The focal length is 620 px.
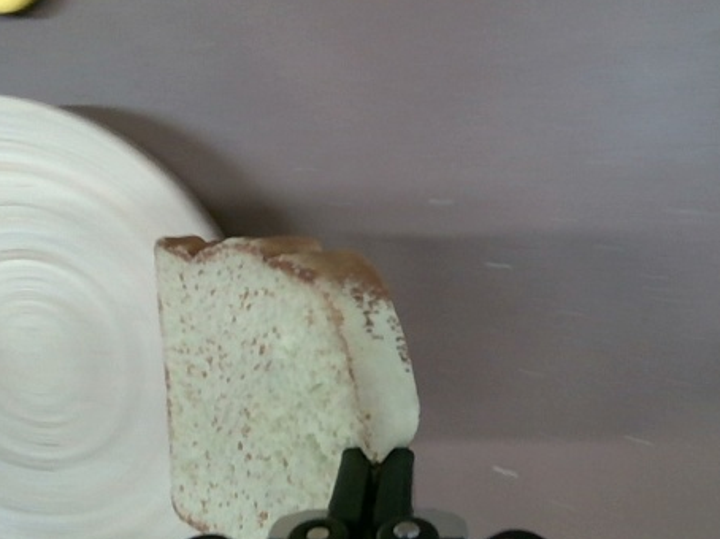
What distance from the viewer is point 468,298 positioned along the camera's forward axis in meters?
0.324

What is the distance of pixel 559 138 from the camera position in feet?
0.983

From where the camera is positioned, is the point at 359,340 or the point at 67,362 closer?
the point at 359,340

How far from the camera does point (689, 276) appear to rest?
29.7cm

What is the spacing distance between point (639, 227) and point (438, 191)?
0.342 ft

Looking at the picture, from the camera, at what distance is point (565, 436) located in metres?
0.326

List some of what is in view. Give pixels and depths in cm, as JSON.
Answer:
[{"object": "bread", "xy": [264, 366], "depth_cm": 18.6}, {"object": "plate", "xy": [16, 366], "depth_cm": 37.7}]

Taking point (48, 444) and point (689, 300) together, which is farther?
point (48, 444)

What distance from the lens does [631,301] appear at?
30.6cm

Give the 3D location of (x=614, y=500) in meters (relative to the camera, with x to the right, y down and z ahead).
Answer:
(0.140, 0.127, 0.326)

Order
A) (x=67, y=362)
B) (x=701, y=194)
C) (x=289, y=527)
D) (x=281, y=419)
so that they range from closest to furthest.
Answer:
(x=289, y=527) → (x=281, y=419) → (x=701, y=194) → (x=67, y=362)

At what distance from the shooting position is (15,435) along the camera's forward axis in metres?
0.386

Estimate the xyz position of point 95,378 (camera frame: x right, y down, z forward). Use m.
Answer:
(-0.150, 0.062, 0.366)

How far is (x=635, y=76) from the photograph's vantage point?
0.940 ft

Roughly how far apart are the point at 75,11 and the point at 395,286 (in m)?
0.229

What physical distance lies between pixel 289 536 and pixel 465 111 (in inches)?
9.40

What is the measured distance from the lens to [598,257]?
12.02 inches

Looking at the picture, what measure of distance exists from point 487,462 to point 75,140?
27.2 cm
